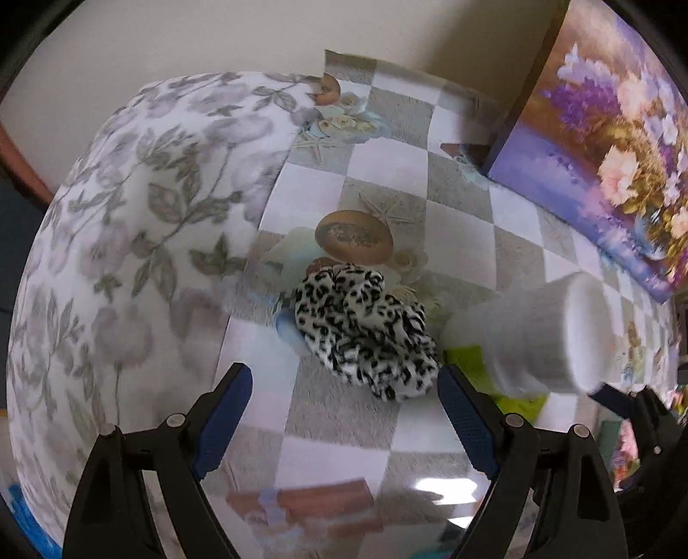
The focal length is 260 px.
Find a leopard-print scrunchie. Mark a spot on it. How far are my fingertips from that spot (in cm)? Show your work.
Where the fingertips would meet: pixel (342, 364), depth ≈ 13.1 cm
Leopard-print scrunchie: pixel (365, 330), depth ≈ 12.8 cm
Ahead = object depth − fingertip depth = 12.8 − 13.1 = -0.3 cm
Right of the fingertips ≈ 1.2 cm
Down from the fingertips ≈ -1.8 cm
Distance = √(ahead² + right² + down²) = √((-0.3)² + 1.2² + (-1.8)²) = 2.2 cm
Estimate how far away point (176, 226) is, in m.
0.164
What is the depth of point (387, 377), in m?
0.131
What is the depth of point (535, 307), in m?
0.085
